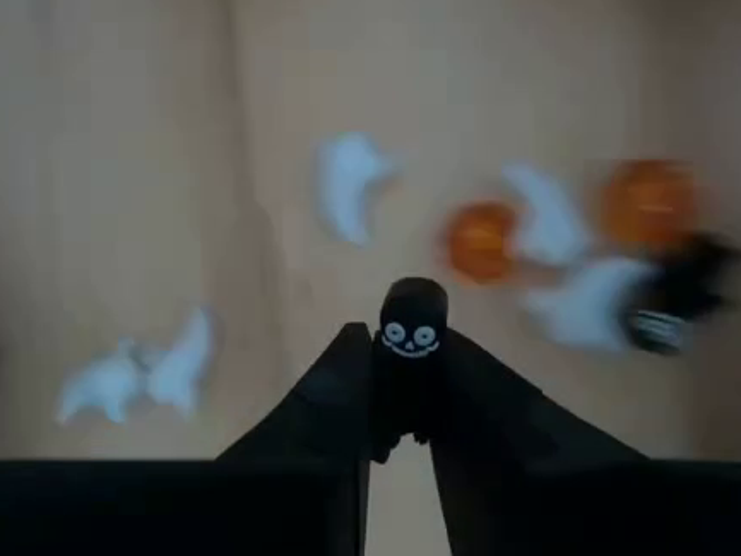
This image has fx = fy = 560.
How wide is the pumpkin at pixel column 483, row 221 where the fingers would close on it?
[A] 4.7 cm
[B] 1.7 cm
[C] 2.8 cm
[B] 1.7 cm

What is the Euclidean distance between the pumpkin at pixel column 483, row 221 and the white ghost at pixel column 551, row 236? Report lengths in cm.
1.9 cm.

